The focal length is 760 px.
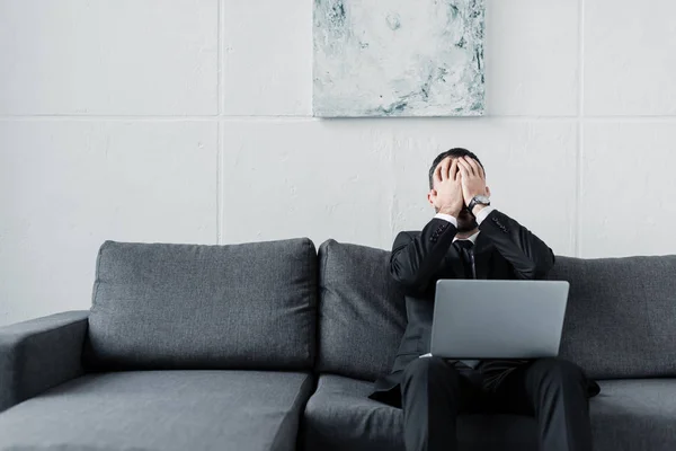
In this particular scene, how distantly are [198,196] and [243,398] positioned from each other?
1271 mm

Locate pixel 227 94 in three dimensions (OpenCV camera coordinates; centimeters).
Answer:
(-48, -57, 333)

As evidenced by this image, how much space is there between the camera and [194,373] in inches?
103

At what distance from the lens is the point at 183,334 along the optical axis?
271cm

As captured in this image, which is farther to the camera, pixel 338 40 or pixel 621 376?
pixel 338 40

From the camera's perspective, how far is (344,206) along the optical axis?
3.31m

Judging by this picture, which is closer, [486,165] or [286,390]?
[286,390]

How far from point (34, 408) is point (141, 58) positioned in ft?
5.56

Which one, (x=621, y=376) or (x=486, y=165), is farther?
(x=486, y=165)

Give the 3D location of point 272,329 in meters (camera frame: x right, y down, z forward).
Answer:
(-0.23, 0.37, 2.72)

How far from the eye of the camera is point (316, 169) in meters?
3.31

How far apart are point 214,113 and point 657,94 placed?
1.91 meters

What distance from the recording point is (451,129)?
3287 millimetres

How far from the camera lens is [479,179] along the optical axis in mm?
2625

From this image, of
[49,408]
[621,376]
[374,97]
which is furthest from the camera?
[374,97]

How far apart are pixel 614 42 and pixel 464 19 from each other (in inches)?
25.8

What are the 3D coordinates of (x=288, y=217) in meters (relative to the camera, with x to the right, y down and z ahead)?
(-0.21, -0.04, 3.32)

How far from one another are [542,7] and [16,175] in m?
2.41

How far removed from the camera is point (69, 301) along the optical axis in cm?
337

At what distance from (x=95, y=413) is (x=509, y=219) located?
1.44m

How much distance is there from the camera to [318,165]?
3.31 m

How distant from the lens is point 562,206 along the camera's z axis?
10.8 ft

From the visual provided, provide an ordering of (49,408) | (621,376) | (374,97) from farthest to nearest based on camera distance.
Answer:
(374,97) → (621,376) → (49,408)
